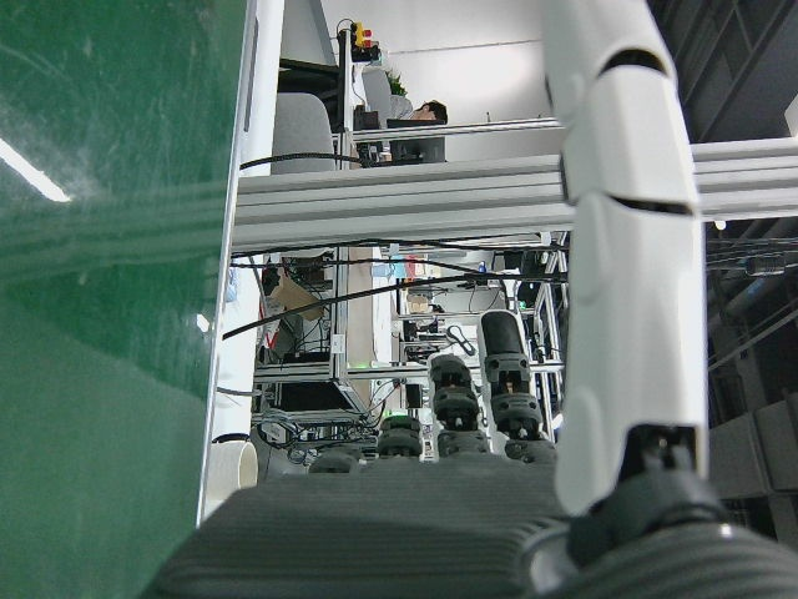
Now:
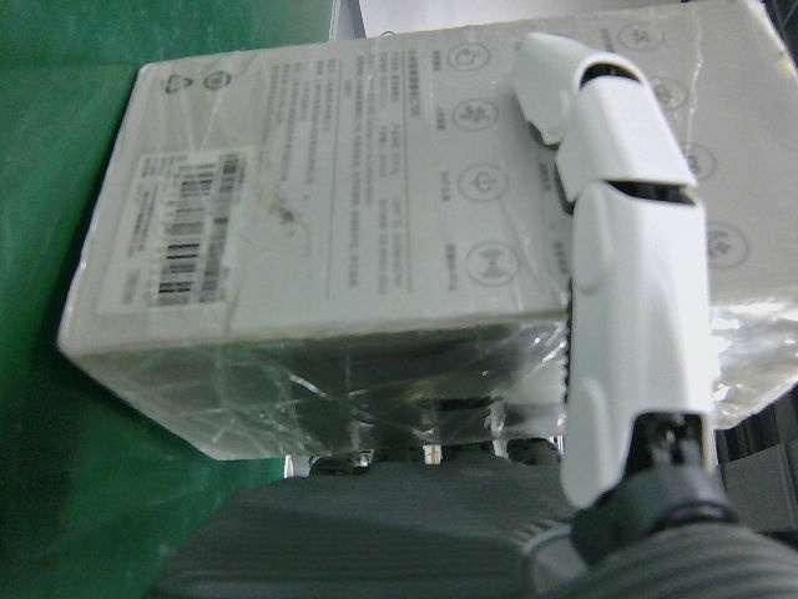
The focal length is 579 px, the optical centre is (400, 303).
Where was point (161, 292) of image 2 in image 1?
out of view
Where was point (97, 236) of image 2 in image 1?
out of view
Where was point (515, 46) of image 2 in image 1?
out of view
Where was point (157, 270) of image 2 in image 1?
out of view
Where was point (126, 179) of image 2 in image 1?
out of view
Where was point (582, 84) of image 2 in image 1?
moved
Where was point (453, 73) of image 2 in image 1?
out of view
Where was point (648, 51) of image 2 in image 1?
out of view
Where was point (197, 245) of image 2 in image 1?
out of view
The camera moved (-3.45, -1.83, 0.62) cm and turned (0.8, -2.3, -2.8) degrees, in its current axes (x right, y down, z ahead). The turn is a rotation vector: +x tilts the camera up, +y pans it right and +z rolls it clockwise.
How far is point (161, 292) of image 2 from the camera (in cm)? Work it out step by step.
Same point in image 1: out of view, so can't triangulate
Depth ≈ 9.4 cm
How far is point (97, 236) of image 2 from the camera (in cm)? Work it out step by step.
Same point in image 1: out of view, so can't triangulate
Depth ≈ 10.1 cm
